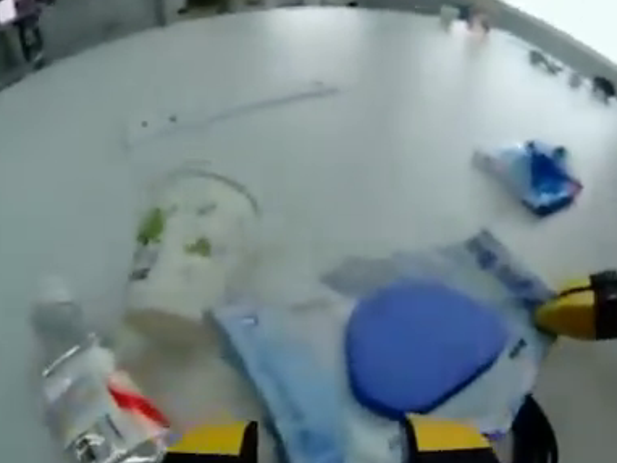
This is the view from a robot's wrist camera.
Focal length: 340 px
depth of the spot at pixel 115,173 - 11.3 inches
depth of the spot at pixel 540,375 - 7.1 inches
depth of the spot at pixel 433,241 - 10.0 inches
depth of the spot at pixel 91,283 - 8.0 inches
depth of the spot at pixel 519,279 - 8.1 inches
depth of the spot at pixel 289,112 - 14.8 inches
